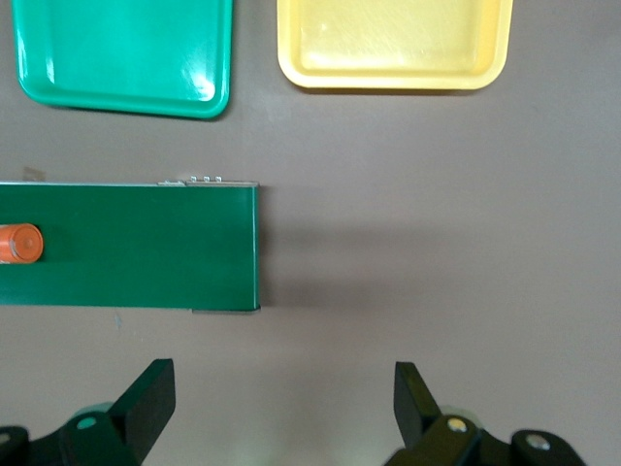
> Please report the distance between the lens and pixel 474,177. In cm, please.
48.7 cm
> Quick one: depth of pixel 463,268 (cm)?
51.3 cm
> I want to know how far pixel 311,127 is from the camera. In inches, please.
18.8 in
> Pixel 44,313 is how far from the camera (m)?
0.535 m
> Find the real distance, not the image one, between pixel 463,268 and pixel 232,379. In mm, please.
368 mm
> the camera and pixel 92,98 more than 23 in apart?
nope
